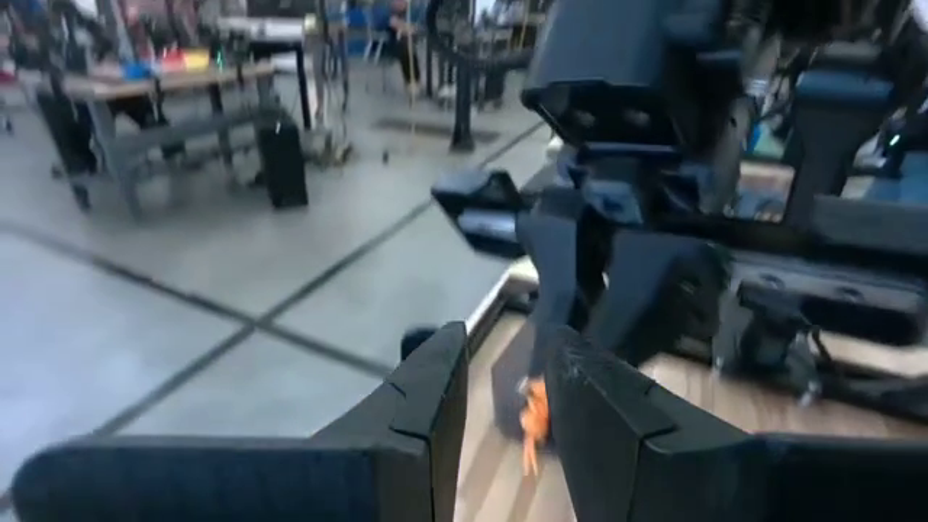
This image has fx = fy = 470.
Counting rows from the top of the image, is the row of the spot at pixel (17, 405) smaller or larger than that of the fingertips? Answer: larger
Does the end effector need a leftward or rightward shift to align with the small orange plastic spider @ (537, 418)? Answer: right
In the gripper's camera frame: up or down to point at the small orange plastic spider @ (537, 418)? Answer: down
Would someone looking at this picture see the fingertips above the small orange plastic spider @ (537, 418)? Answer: yes
